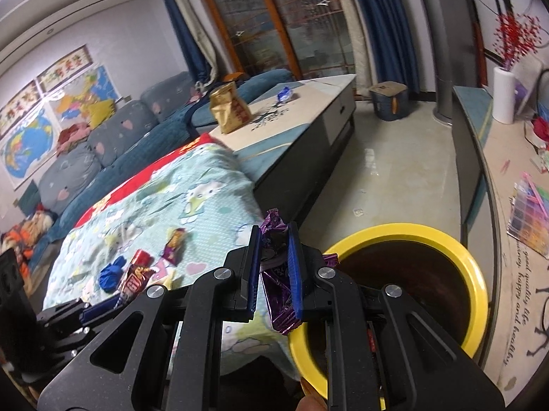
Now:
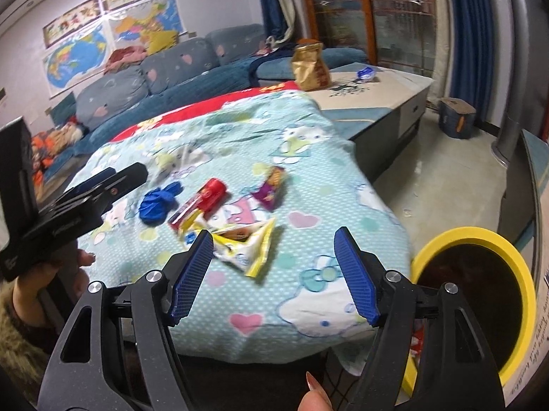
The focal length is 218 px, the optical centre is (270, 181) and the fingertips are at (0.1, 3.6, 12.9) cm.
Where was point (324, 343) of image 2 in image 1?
[227, 358]
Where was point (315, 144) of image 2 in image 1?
[208, 199]
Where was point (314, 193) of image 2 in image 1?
[205, 244]
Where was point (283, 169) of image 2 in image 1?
[184, 229]
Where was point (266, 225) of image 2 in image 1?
[167, 279]
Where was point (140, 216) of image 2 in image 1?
[102, 287]
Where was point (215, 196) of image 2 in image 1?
[141, 263]
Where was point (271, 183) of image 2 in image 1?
[170, 245]
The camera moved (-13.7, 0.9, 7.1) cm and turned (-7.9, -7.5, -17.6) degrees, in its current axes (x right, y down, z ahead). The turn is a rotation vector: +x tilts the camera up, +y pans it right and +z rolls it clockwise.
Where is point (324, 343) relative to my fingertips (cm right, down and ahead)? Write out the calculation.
Match in image 1: (227, 358)
Lens distortion: too large to triangulate
Depth by eye: about 16.2 cm
Right of the camera: about 5.2 cm
Down from the camera: about 15.7 cm
From the fingertips = (right, down, depth) - fingertips = (5.2, 15.7, 16.2) - (0.1, 3.6, 12.9) = (5.1, 12.1, 3.3) cm
Between the fingers? no
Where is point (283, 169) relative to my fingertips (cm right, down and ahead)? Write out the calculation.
Match in image 1: (184, 229)
Lens distortion: too large to triangulate
Depth by eye: about 30.8 cm
Right of the camera = (x - centre x) * depth / focal length = (283 - 270) * 30.8 / 218 = 1.8 cm
Down from the camera = (y - centre y) * depth / focal length = (169 - 181) * 30.8 / 218 = -1.7 cm
From the fingertips = (right, down, depth) - fingertips = (1.8, -1.7, 30.8) - (0.1, 3.6, 12.9) = (1.7, -5.3, 17.9) cm
Between the fingers? no
